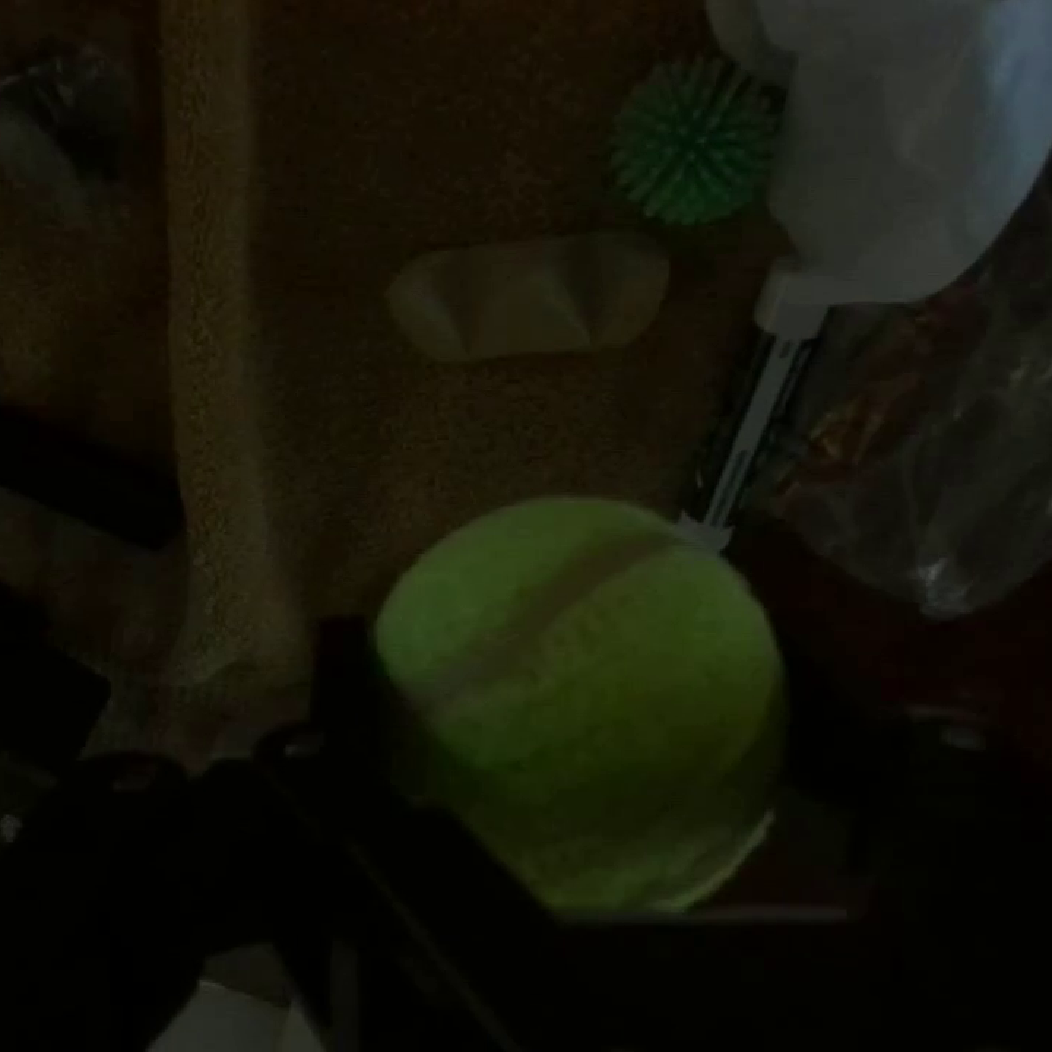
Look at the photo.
For a two-finger grasp, how wide is the spiky green ball at x=694, y=129? Answer: 1.5 inches.
What's the 3D distance the yellow-green tennis ball at x=572, y=630 to the spiky green ball at x=694, y=129? Answer: 6.4 inches.
Need depth of the yellow-green tennis ball at x=572, y=630 from the camera. Answer: 5.4 inches.
